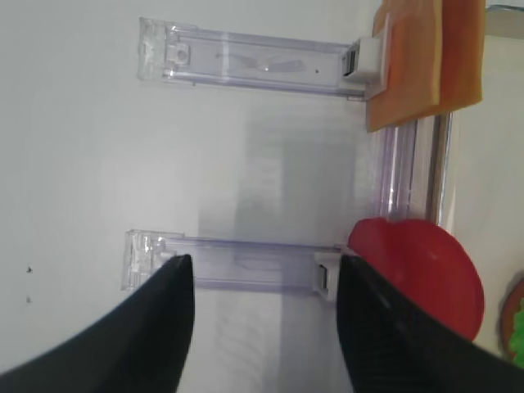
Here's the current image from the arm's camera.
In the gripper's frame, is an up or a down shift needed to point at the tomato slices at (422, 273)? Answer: Down
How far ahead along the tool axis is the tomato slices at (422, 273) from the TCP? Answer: Roughly 8.1 centimeters
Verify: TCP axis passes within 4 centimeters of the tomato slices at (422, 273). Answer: No
